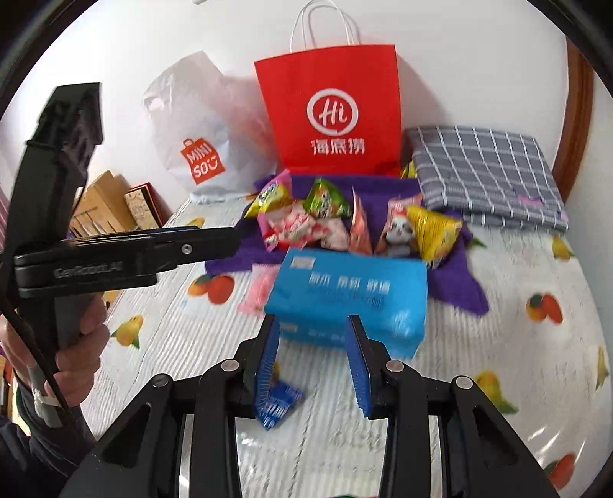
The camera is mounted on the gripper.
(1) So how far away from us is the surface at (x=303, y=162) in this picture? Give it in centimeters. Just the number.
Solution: 42.5
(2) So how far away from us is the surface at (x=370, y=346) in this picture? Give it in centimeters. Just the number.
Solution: 9.1
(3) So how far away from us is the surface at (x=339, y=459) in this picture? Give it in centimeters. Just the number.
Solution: 15.9
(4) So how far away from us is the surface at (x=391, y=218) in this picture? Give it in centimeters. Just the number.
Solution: 29.3
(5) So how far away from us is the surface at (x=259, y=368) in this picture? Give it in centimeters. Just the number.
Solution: 7.7
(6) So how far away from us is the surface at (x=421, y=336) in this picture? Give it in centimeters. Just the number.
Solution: 18.1
